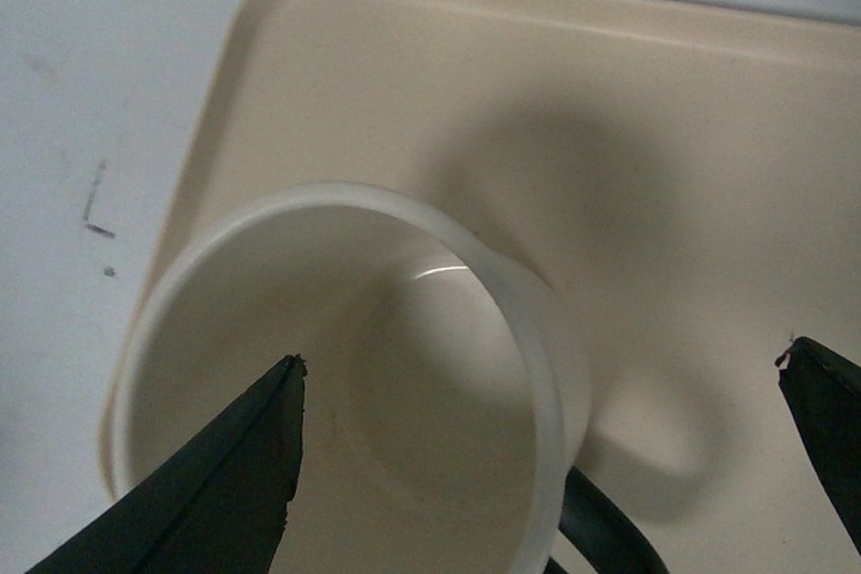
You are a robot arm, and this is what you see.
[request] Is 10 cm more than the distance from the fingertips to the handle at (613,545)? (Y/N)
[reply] Y
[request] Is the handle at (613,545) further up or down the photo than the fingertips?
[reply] down
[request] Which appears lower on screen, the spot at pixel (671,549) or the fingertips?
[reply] the spot at pixel (671,549)
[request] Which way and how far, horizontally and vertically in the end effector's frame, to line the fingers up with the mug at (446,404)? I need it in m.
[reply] 0.016 m left, 0.071 m down
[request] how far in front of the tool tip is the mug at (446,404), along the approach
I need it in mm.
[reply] 57 mm
